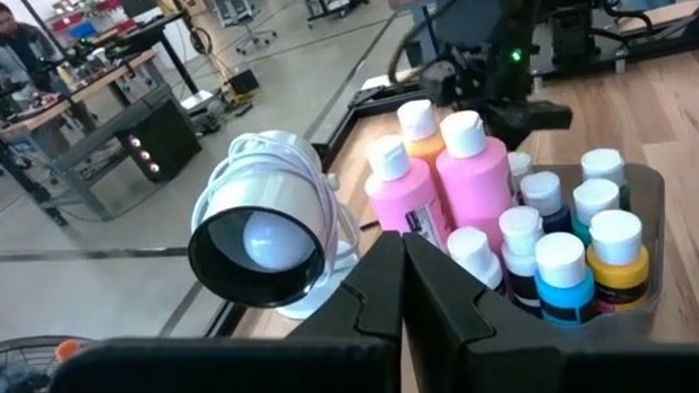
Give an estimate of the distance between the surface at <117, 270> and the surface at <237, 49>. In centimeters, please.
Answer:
around 347.3 cm
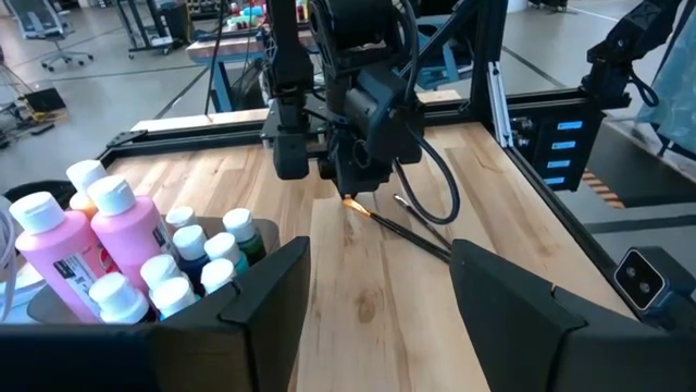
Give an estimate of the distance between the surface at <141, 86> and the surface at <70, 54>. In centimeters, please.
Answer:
around 187.2 cm
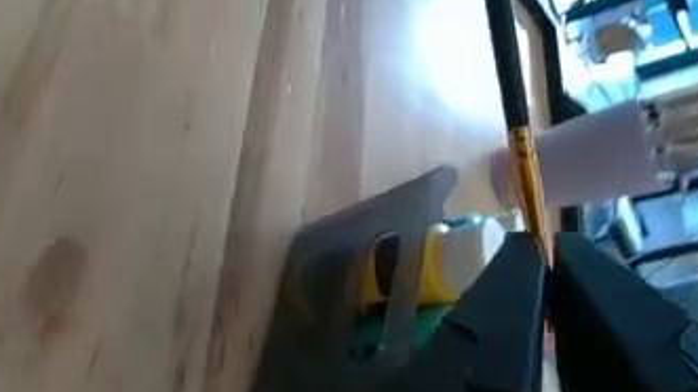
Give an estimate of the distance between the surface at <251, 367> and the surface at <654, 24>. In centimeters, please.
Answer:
around 410.6 cm
